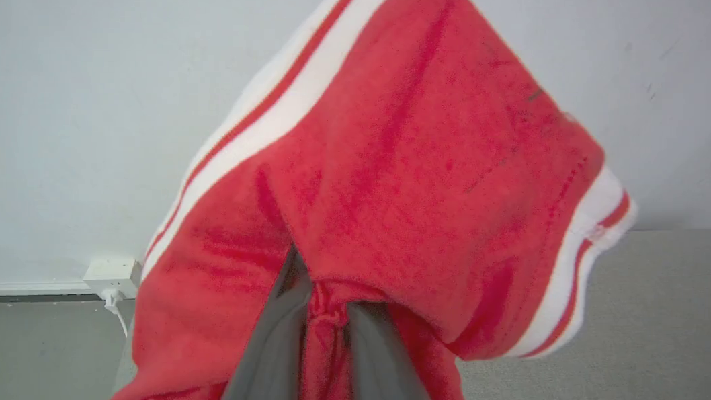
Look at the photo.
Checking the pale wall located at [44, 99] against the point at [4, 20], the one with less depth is the point at [4, 20].
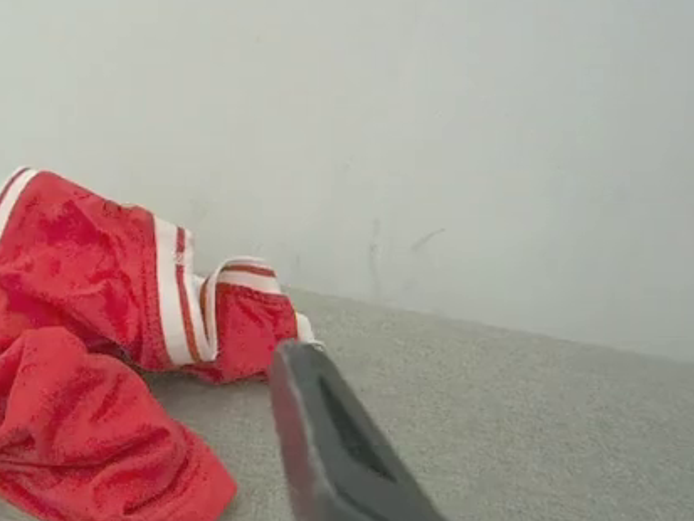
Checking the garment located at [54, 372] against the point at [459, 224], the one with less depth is the garment located at [54, 372].
